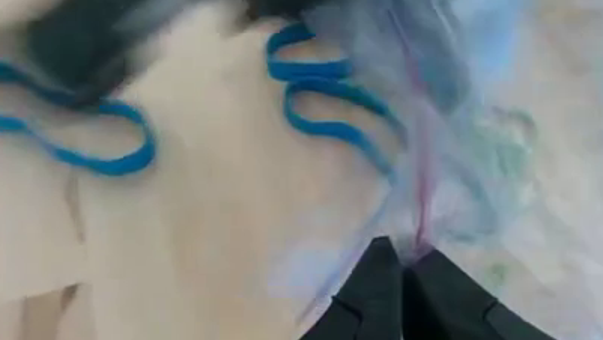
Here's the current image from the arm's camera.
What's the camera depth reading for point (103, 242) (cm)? 27.6 cm
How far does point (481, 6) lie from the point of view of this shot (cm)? 38.2 cm
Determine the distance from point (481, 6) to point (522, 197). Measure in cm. 16.9 cm
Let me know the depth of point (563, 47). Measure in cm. 36.9 cm
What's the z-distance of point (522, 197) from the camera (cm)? 30.5 cm
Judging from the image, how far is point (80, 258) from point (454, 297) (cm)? 24.5 cm
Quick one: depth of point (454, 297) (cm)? 7.2 cm
